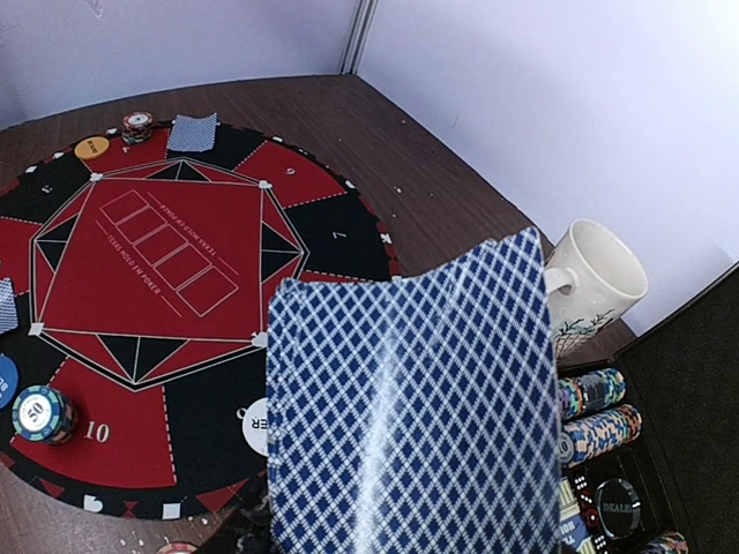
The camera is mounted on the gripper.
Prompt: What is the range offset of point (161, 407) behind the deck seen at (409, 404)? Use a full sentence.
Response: The difference in camera distance, point (161, 407) minus the deck seen at (409, 404), is 172mm.

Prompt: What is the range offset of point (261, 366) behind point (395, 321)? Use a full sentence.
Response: The difference in camera distance, point (261, 366) minus point (395, 321), is 210mm.

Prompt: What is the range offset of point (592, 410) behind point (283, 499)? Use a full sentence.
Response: The difference in camera distance, point (592, 410) minus point (283, 499), is 250mm.

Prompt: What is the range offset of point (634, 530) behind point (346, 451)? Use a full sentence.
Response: The difference in camera distance, point (634, 530) minus point (346, 451), is 184mm.

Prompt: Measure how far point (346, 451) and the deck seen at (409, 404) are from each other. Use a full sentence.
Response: The direct distance between point (346, 451) and the deck seen at (409, 404) works out to 16mm.

